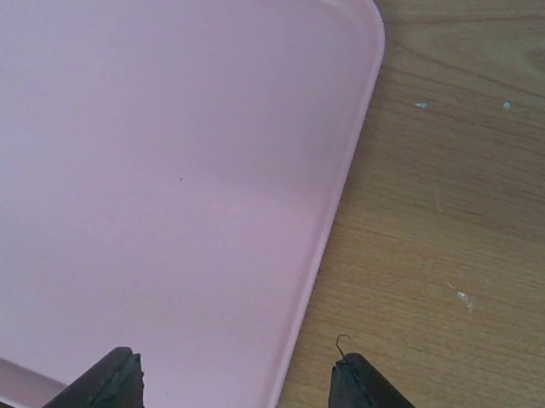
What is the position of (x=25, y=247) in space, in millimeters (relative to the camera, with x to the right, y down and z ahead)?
(-114, 20, 208)

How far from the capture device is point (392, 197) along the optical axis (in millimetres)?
207

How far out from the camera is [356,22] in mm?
217

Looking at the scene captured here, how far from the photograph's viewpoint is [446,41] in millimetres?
217

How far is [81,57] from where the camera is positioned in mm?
223

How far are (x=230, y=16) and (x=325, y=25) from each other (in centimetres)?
4.5

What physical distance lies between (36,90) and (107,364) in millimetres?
185

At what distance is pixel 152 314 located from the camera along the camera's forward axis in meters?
0.20

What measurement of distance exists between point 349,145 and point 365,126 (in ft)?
0.06

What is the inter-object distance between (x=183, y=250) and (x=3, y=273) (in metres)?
0.09

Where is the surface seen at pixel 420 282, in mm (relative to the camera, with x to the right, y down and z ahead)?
(61, 33, 201)

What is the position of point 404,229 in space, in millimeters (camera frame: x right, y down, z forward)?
(56, 11, 204)

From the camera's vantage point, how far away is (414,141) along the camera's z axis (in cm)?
21.1

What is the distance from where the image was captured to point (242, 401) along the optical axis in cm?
19.3

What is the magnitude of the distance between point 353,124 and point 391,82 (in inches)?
1.08

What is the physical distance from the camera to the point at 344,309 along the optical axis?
20.0 cm

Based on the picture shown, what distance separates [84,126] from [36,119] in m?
0.03

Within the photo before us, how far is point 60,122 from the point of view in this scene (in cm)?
21.8
